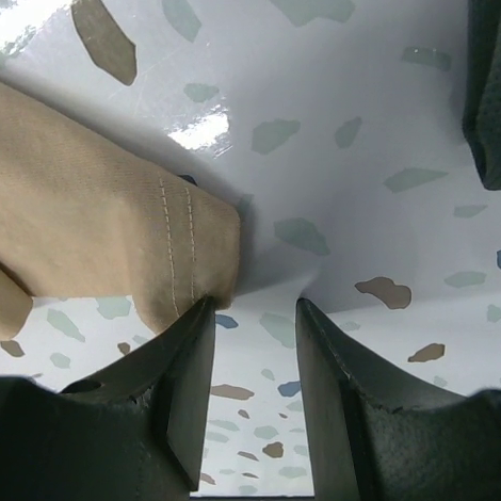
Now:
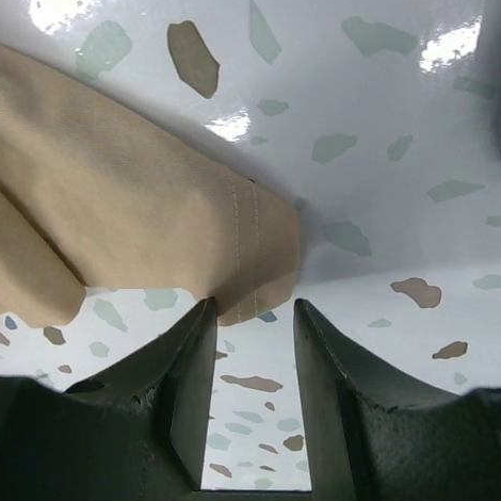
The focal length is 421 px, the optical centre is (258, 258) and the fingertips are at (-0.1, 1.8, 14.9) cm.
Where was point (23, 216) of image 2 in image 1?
out of view
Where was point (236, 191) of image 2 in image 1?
[165, 194]
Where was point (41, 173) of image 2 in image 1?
out of view
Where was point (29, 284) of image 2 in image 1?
out of view
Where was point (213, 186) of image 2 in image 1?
[138, 189]
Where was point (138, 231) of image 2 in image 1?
[72, 237]
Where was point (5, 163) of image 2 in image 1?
out of view
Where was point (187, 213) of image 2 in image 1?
[115, 218]
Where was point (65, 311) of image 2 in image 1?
[8, 325]
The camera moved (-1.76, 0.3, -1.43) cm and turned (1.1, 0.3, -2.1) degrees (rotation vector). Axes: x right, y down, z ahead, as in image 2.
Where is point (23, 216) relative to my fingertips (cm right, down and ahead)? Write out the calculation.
Match in image 1: out of view, so can't triangulate
Depth ≈ 15.5 cm
Right of the camera = (x - centre x) · depth / focal length = (23 - 258) · 15.5 / 421 = -8.7 cm
Down from the camera = (y - centre y) · depth / focal length = (216 - 258) · 15.5 / 421 = -1.5 cm
From the fingertips = (right, down, depth) - fingertips = (-8.7, -1.5, 15.5) - (-0.1, 1.8, 14.9) = (-8.6, -3.3, 0.6) cm
Between the fingers? no
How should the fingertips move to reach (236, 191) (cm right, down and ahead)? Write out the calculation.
Match in image 1: (165, 194)
Lens distortion: small
Corrected for the turn = (165, 194) rotated by (-1.1, -0.3, 2.1) degrees = (165, 199)
Shift in x = 165 - 236 = -71 px
Pixels from centre = 165 - 258 = -93 px
Depth = (focal length · move right - pixels from centre · move ahead) / shift = (421 · (-1.76) - (-93) · (-1.43)) / (-71) = (-740.96 - 132.99) / (-71) = -873.95 / (-71) = 12.3 cm
Right of the camera = (x - centre x) · depth / focal length = (236 - 258) · 12.3 / 421 = -0.6 cm
Down from the camera = (y - centre y) · depth / focal length = (191 - 258) · 12.3 / 421 = -2.0 cm
From the fingertips = (right, down, depth) - fingertips = (-0.6, -2.0, 12.3) - (-0.1, 1.8, 14.9) = (-0.5, -3.8, -2.6) cm
Between the fingers? no
